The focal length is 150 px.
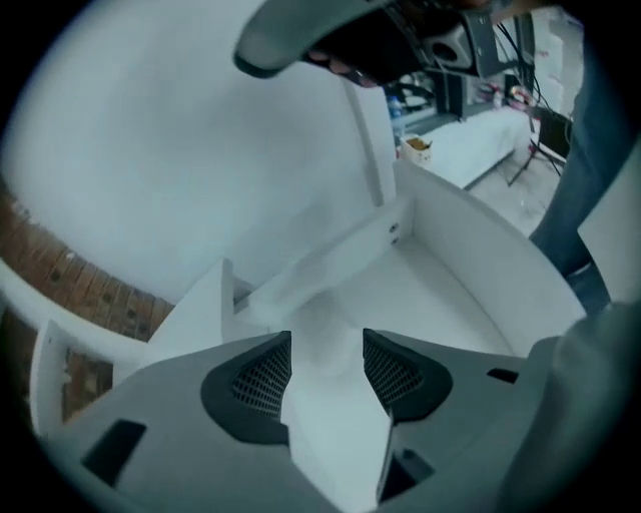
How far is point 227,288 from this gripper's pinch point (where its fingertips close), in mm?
121

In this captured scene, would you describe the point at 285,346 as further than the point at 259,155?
No

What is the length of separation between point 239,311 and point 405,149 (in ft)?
3.734

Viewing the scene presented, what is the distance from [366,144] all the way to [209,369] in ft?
1.776

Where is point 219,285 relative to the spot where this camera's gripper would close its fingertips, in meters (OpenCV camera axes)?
(-0.120, -0.023, 0.033)

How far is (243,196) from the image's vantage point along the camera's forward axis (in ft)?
1.291

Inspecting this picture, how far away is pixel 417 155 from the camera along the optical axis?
72.0cm

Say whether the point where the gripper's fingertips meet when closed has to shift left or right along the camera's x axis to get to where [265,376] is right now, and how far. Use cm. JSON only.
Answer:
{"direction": "left", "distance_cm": 3.8}

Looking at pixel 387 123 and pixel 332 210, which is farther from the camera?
pixel 332 210

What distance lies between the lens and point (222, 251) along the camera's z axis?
47.7 cm

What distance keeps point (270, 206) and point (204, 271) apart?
1.189ft

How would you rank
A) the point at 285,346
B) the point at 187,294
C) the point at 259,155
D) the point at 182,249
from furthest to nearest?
1. the point at 182,249
2. the point at 259,155
3. the point at 187,294
4. the point at 285,346

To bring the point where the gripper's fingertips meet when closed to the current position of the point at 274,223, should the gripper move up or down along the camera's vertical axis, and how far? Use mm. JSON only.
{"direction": "up", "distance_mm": 163}

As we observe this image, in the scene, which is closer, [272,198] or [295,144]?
[295,144]

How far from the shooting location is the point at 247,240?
489mm

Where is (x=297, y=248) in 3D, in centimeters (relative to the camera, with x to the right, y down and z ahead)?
(-10.4, -3.0, 60.1)

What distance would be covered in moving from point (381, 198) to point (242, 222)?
480 millimetres

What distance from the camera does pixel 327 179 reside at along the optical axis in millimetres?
450

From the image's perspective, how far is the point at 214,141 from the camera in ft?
0.876

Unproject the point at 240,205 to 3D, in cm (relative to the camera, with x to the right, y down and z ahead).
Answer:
(-24.7, -15.1, 40.6)

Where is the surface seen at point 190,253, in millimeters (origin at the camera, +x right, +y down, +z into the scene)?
(-461, -9, 425)

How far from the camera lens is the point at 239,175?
0.351 m

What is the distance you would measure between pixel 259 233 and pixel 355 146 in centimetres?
41.6

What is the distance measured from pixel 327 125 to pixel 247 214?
13.72 inches

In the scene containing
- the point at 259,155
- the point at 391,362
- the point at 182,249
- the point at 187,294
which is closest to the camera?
the point at 391,362

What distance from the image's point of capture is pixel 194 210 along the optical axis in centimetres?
35.1

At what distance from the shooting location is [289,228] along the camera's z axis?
20.58 inches
